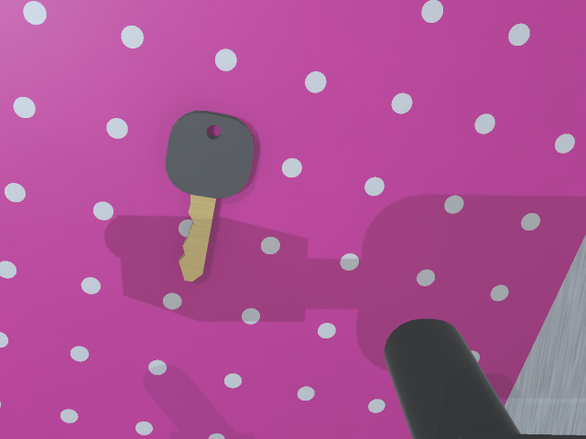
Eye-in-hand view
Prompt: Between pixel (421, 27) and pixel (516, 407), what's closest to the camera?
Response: Going with pixel (421, 27).

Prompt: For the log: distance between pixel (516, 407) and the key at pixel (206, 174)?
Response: It comes to 13.4 cm.

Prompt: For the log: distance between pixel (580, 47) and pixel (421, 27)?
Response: Approximately 4.4 cm.

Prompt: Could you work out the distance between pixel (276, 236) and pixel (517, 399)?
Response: The distance is about 10.3 cm.

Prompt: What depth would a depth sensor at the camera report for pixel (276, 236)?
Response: Roughly 18.3 cm from the viewpoint.

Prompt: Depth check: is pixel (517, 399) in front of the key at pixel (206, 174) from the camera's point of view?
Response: No

